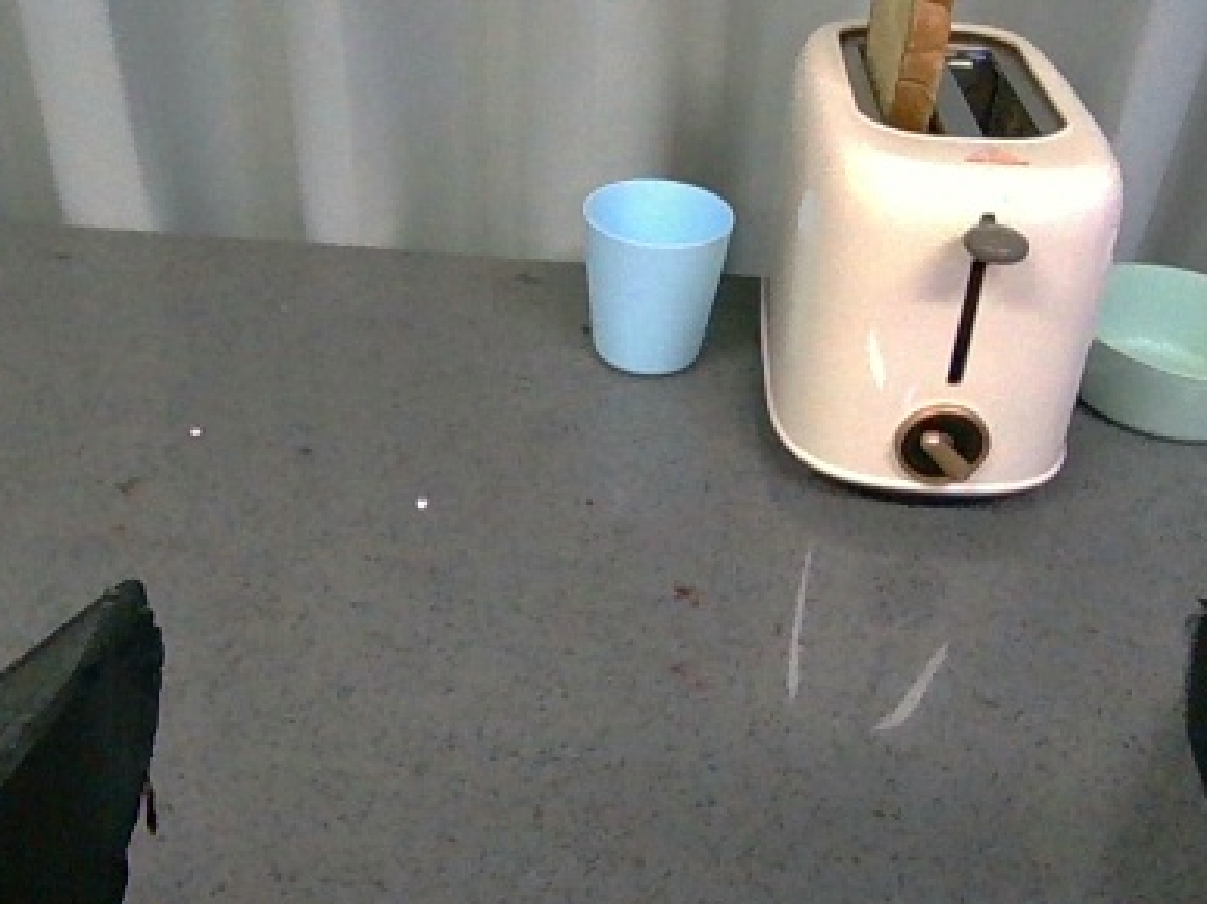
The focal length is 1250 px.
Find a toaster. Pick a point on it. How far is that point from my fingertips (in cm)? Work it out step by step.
Where the fingertips would meet: at (666, 629), depth: about 10.2 cm
Toaster: at (927, 310), depth: about 50.8 cm
Forward = object depth - fingertip depth = 50.8 - 10.2 = 40.6 cm
Right of the fingertips: about 14.3 cm
Down from the fingertips: about -4.5 cm
Straight-line distance = sqrt(forward^2 + right^2 + down^2) = sqrt(40.6^2 + 14.3^2 + (-4.5)^2) = 43.3 cm
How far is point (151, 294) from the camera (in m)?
0.732
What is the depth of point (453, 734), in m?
0.449
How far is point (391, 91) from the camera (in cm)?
73.6
